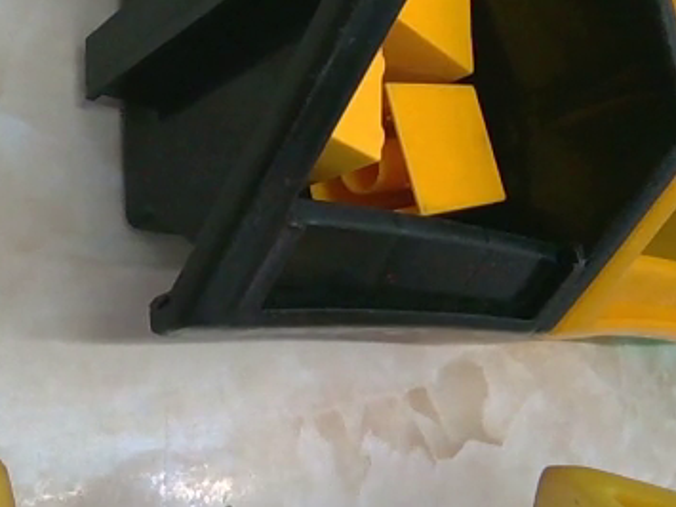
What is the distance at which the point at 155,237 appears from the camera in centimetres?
15.7

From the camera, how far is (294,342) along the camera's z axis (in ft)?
0.591

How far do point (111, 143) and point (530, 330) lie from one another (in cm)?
11.4

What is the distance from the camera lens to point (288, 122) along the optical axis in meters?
0.105

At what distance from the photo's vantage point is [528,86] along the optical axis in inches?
8.06

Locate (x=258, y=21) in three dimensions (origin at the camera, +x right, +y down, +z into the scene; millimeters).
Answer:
(-13, -38, 120)

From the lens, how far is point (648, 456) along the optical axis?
1.017ft

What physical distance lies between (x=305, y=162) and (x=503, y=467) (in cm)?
15.5

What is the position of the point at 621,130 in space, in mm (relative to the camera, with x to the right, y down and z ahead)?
(68, -30, 187)

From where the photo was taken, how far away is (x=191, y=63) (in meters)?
0.133

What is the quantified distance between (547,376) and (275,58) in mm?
184

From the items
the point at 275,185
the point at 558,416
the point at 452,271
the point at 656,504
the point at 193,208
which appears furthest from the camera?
the point at 558,416

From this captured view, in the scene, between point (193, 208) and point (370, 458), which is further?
point (370, 458)

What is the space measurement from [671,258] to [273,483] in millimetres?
196

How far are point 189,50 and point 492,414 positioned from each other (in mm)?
154

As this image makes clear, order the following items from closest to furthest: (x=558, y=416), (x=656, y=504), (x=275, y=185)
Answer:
(x=656, y=504), (x=275, y=185), (x=558, y=416)

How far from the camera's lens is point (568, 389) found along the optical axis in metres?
0.274

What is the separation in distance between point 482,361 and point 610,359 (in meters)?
0.090

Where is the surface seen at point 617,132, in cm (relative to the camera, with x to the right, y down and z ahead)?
(6.8, -3.0, 18.7)

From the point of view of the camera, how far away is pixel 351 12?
0.099 meters

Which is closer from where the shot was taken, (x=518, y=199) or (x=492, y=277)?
(x=492, y=277)

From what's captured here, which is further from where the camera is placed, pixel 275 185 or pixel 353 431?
pixel 353 431

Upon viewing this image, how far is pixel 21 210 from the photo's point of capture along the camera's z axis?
0.135 metres
